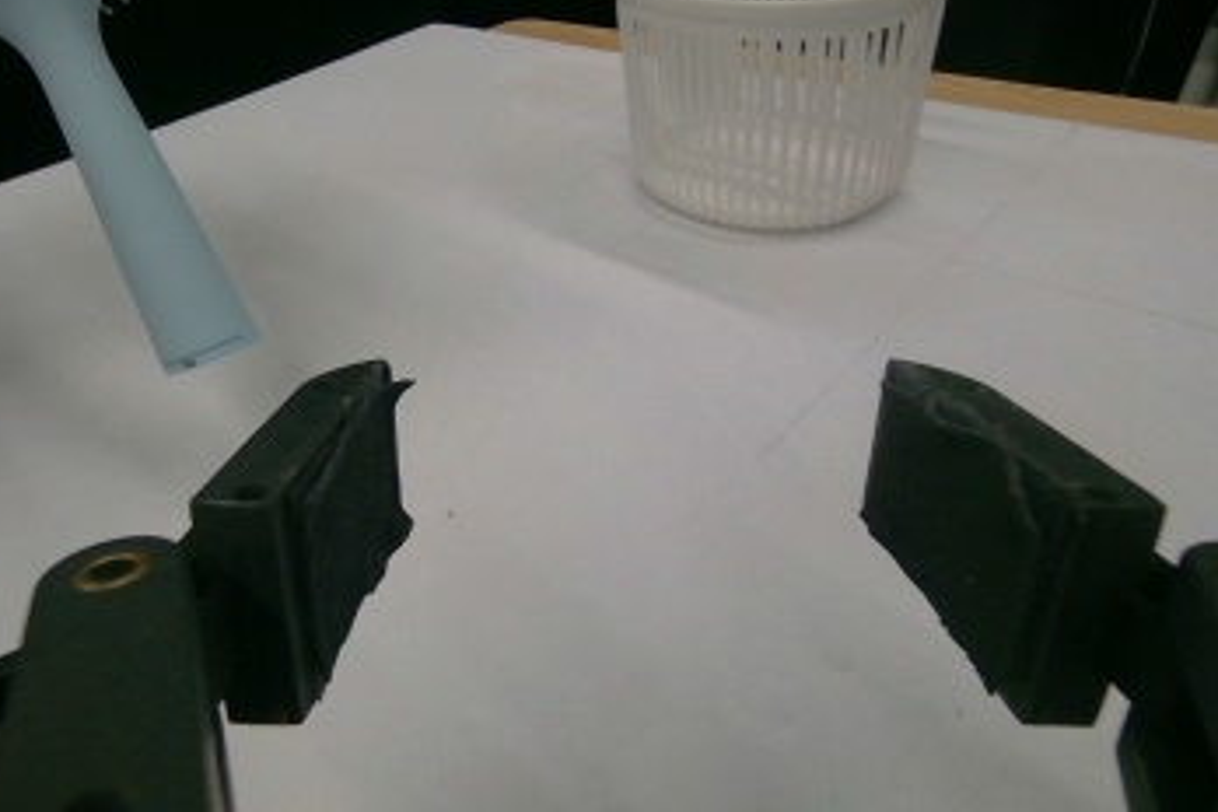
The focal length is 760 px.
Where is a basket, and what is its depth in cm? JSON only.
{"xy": [778, 57], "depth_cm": 26.7}
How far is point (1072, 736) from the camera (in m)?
0.156
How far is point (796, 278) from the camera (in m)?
0.295
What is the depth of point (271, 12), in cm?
71.9
